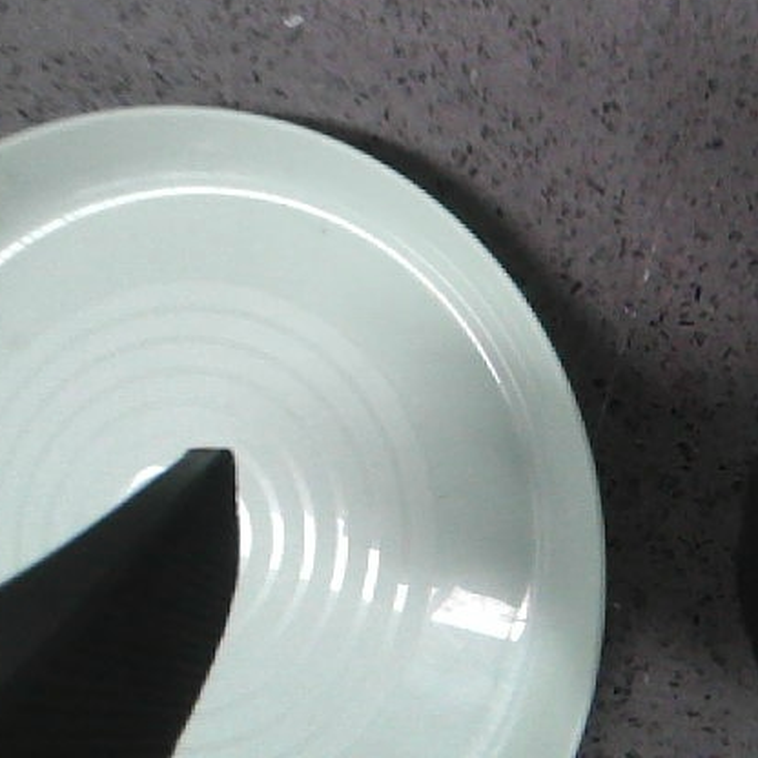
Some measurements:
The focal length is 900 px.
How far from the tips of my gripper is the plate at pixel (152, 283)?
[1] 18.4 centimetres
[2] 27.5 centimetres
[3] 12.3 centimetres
3
